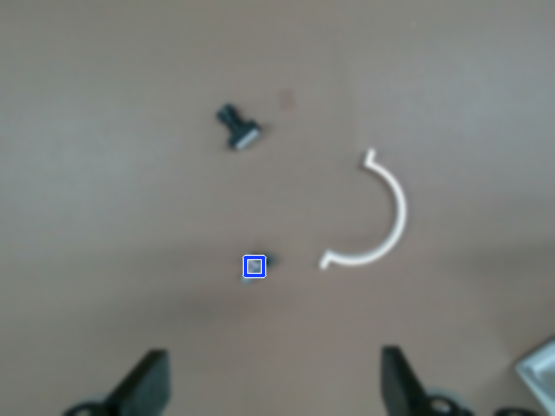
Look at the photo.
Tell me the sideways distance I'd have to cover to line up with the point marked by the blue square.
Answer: left 6.1 centimeters
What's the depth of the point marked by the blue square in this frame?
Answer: about 56.5 centimeters
